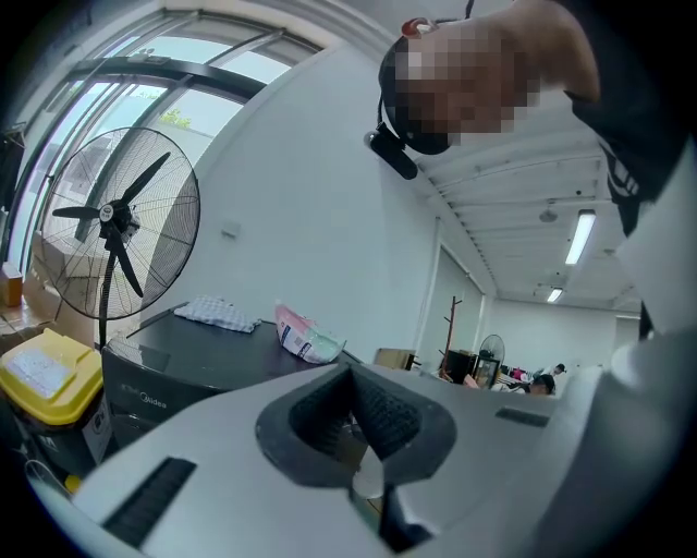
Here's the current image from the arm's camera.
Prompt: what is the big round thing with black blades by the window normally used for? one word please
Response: cooling

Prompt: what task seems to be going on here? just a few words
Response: someone handling a gripper device

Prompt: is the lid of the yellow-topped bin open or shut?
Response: the yellow lid is shut.

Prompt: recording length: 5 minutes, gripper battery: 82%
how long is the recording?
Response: the recording is 5 minutes long.

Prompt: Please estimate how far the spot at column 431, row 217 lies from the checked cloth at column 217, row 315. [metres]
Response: 2.41

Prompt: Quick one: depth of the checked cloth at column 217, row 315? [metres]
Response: 0.47

